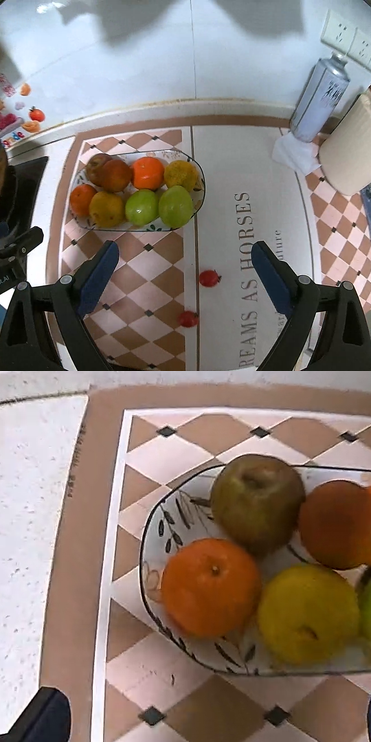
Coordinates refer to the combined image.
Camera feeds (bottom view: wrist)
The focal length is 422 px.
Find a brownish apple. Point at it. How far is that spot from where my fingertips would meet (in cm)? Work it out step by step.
Where the fingertips would meet: pixel (215, 683), depth ≈ 13.1 cm
Brownish apple: pixel (255, 503), depth ≈ 26.2 cm
Forward = object depth - fingertip depth = 26.2 - 13.1 = 13.1 cm
Right of the fingertips ≈ 2.5 cm
Down from the fingertips ≈ -7.9 cm
Distance = √(forward² + right² + down²) = √(13.1² + 2.5² + (-7.9)²) = 15.5 cm
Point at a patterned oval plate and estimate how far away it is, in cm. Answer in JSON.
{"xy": [176, 512], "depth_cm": 30.7}
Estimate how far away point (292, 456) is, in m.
0.355
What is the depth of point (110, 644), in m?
0.289
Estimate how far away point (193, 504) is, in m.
0.314
